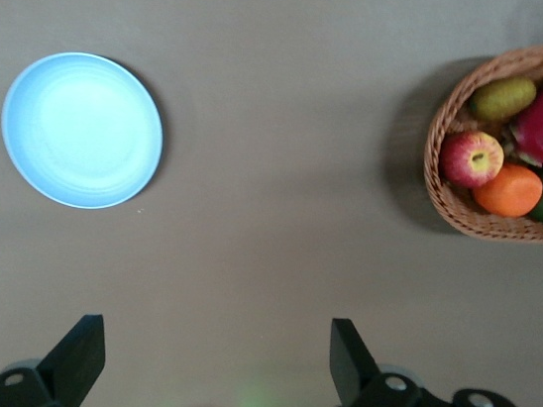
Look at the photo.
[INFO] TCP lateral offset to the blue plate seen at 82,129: Left: 198 mm
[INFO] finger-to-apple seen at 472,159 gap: 434 mm
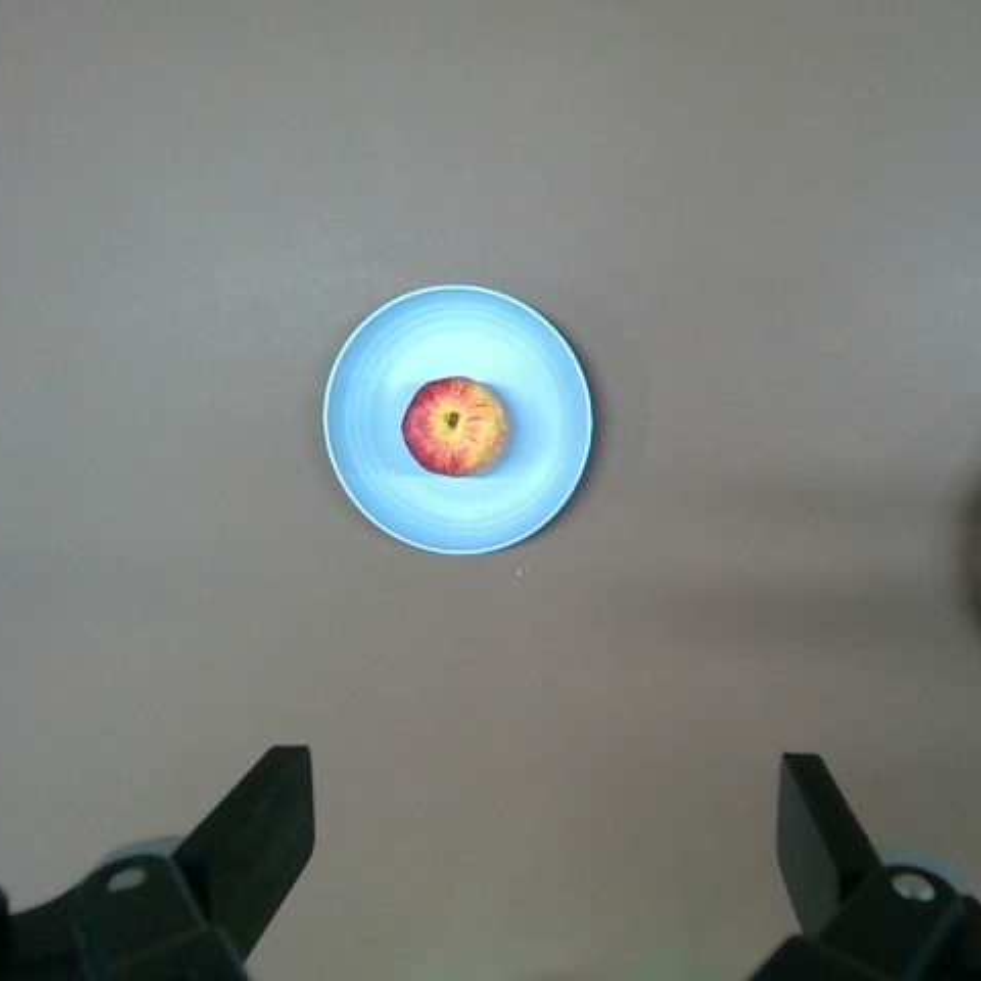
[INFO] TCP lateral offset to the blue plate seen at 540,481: Left: 33 mm
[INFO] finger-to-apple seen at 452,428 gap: 409 mm
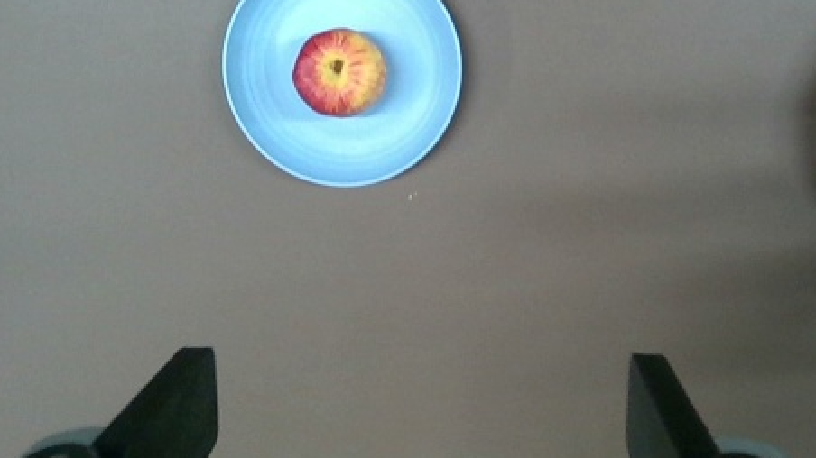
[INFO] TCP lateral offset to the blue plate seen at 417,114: Left: 33 mm
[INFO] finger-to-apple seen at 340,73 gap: 402 mm
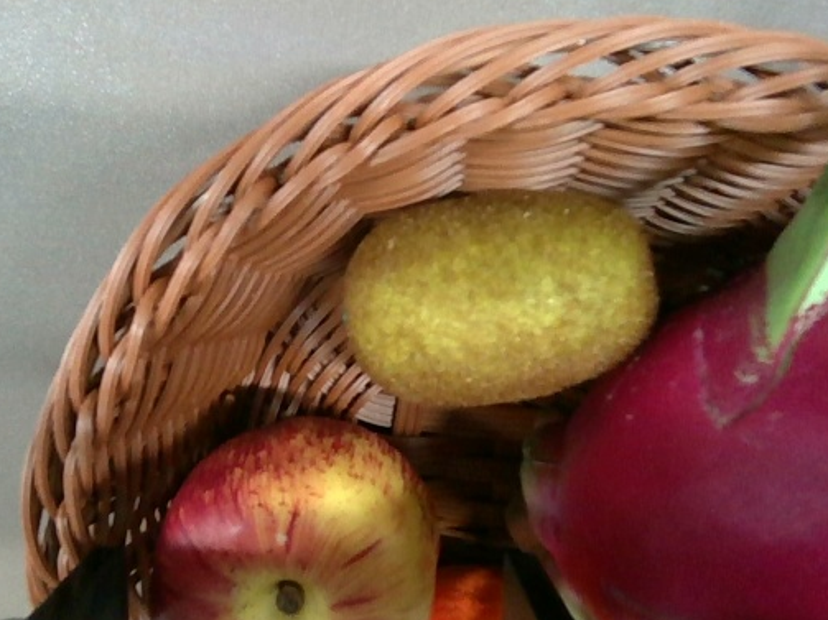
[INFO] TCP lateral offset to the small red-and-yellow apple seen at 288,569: Left: 4 mm
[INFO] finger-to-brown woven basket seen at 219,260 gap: 92 mm
